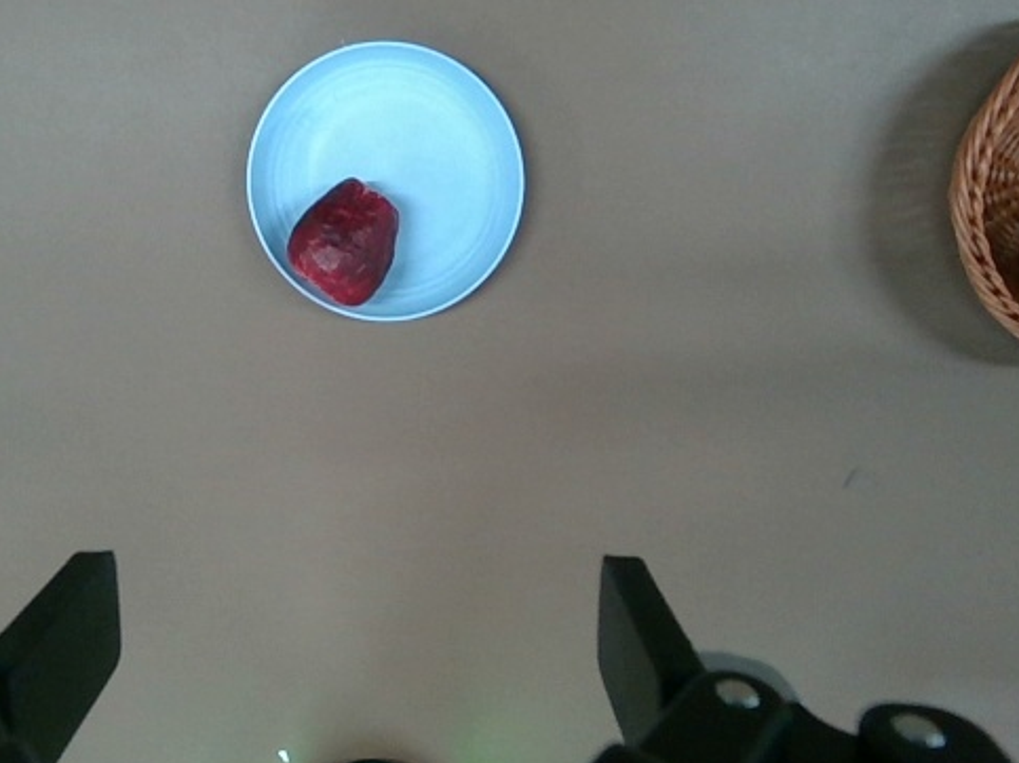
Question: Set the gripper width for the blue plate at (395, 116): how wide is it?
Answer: Just about 0.199 m.

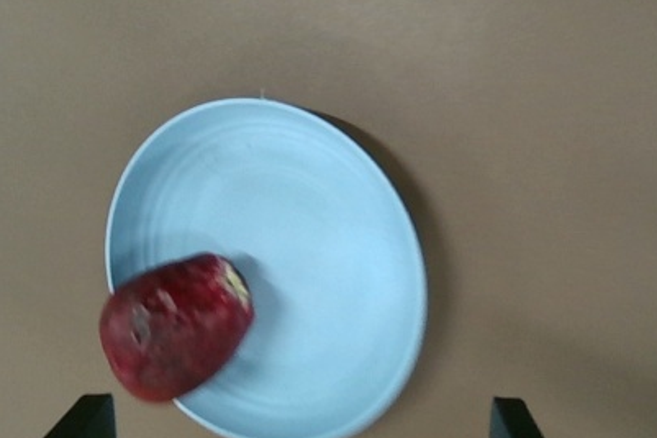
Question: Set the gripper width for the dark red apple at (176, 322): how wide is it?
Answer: Just about 0.082 m.

